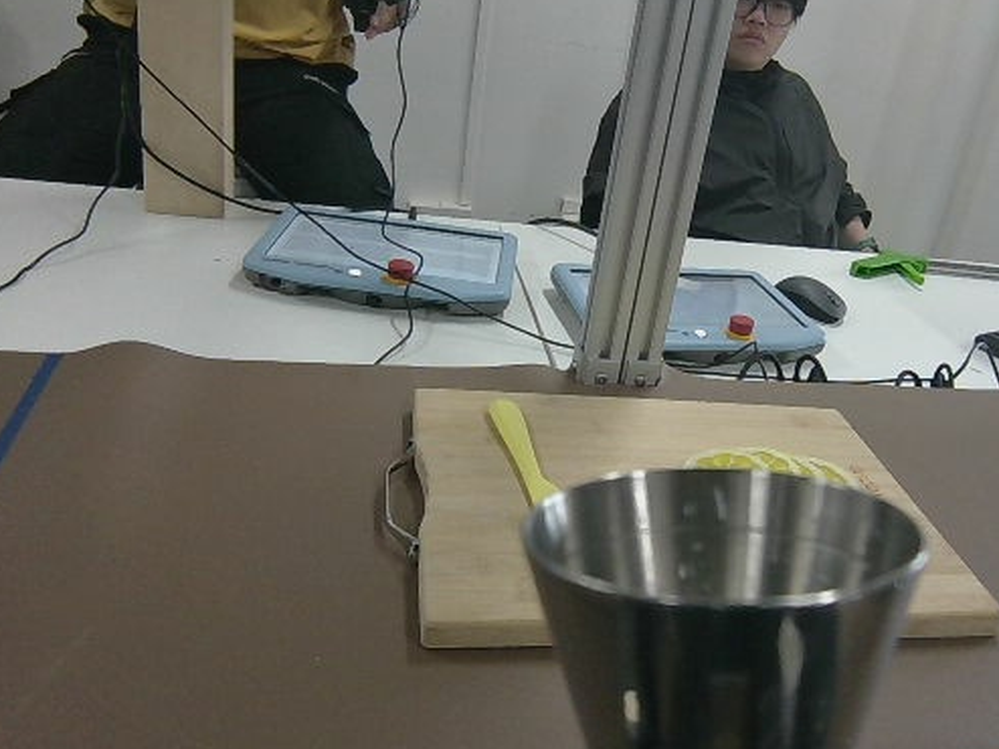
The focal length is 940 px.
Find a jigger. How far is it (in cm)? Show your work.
Pixel: (724, 606)
Endpoints: (557, 649), (890, 649)
Apparent span = 890 - 557 = 333 px
True span ~ 4.8 cm
Distance = focal length * true span / apparent span = 940 * 4.8 / 333 = 13.5 cm
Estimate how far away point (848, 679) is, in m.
0.131
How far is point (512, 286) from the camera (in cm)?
110.3
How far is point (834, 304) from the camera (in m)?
1.270
